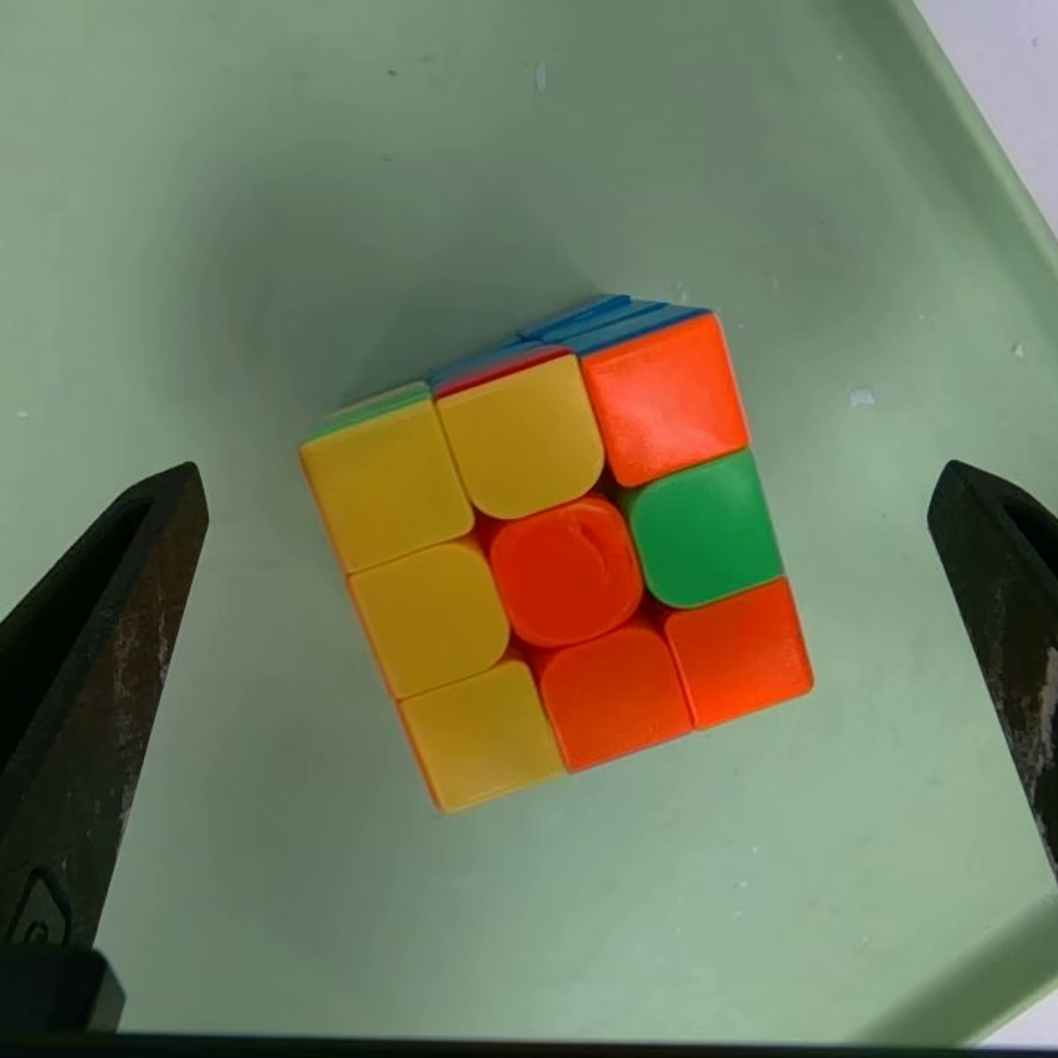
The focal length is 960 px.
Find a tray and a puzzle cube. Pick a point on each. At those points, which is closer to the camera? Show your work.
Tray: at (210, 207), depth ≈ 16.5 cm
Puzzle cube: at (537, 487), depth ≈ 12.3 cm
Compare the depths: 12.3 < 16.5
Closer: puzzle cube
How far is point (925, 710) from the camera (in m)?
0.198
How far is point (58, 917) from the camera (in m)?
0.076
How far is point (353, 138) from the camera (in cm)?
16.4
